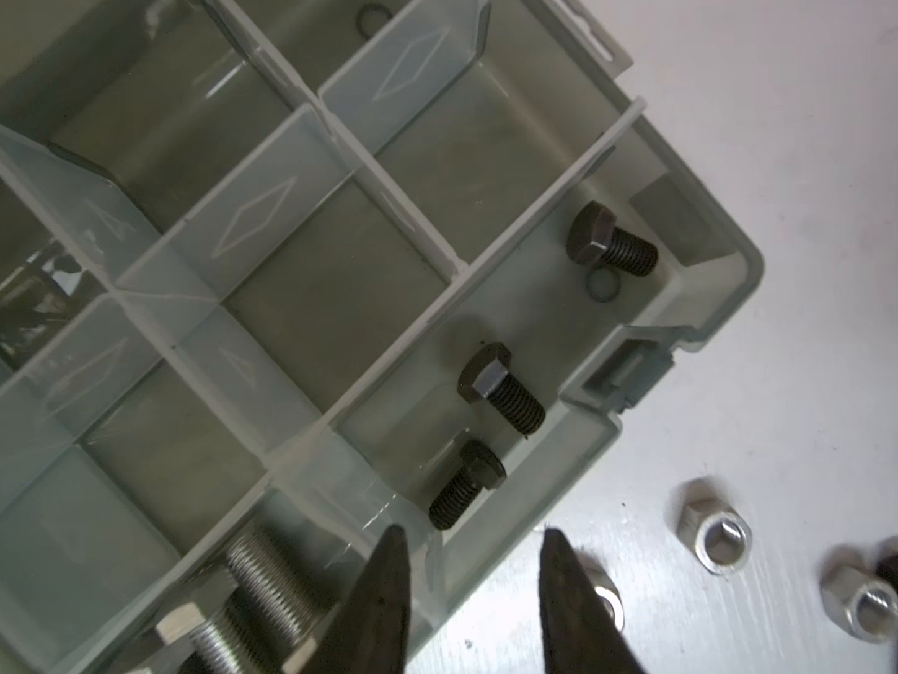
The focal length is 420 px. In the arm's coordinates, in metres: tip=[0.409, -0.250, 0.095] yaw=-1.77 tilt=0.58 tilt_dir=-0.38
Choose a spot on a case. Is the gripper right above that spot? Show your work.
Case: pixel (718, 305)
Spot straight below the gripper: (455, 473)
Error right in the image: about 0.081 m
Error up in the image: about 0.056 m
Image right, in the arm's axes = (cos(yaw), sin(yaw)) = (cos(-1.77), sin(-1.77)) = (-0.198, -0.980)
Image up, in the arm's axes = (-sin(yaw), cos(yaw)) = (0.980, -0.198)
Move = error right * image right + error up * image up = 0.081 * (-0.198, -0.980) + 0.056 * (0.980, -0.198) = (0.039, -0.090) m
Goal = tip + move = (0.409, -0.250) + (0.039, -0.090) = (0.448, -0.340) m
Length of the move = sqrt(0.039^2 + (-0.090)^2) = 0.098 m
Lined up (within 0.02 m)? 0.098 >= 0.02, so no
